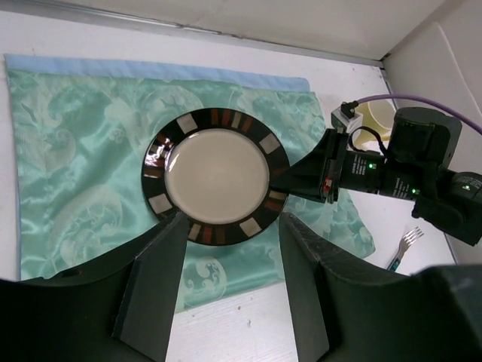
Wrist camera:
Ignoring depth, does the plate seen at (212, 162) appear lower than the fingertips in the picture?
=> nope
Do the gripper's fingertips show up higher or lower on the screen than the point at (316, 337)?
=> higher
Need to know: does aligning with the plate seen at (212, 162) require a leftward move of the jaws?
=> yep
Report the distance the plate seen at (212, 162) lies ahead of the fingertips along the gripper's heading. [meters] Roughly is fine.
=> 0.24
